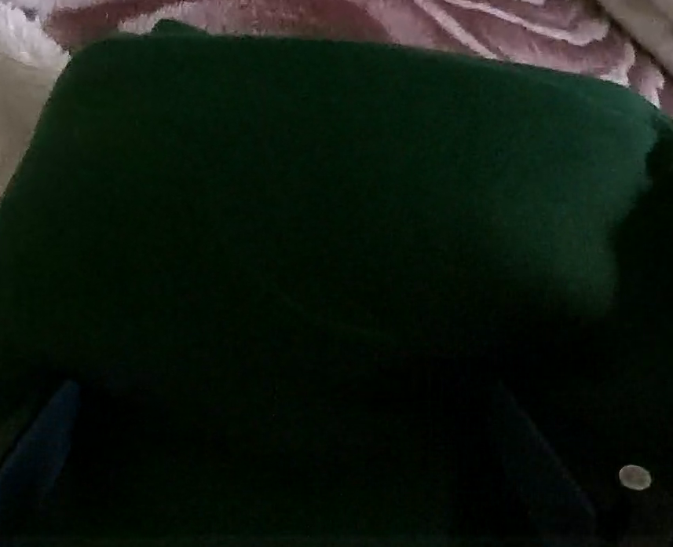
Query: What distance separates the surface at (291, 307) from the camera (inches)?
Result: 4.0 in
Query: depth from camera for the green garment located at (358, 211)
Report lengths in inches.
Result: 4.1 in
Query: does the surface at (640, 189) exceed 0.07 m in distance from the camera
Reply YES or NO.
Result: YES
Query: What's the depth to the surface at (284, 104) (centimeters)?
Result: 11.0 cm
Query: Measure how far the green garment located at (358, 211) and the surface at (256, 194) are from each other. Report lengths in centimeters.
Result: 2.3 cm
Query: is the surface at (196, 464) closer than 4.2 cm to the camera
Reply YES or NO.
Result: NO
